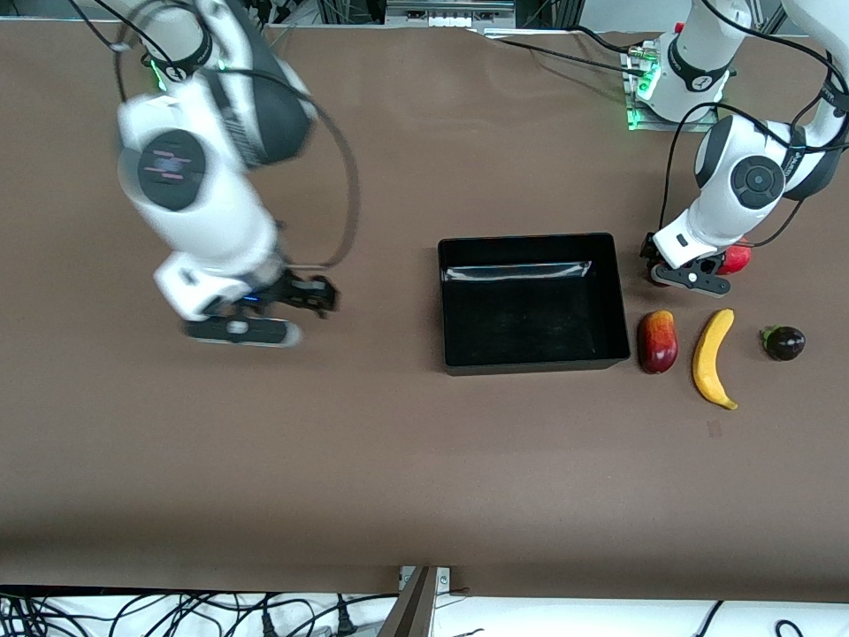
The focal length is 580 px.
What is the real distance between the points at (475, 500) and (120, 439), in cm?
64.5
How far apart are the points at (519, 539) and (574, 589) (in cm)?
11.8
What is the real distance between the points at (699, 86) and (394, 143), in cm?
63.2
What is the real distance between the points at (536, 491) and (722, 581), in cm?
33.6
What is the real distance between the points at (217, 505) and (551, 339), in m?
0.67
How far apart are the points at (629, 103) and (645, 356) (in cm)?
59.2
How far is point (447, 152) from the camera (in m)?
1.22
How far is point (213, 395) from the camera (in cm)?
106.5
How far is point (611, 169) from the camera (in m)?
1.22
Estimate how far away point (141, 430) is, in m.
1.04
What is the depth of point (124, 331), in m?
1.10
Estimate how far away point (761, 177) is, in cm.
74.9
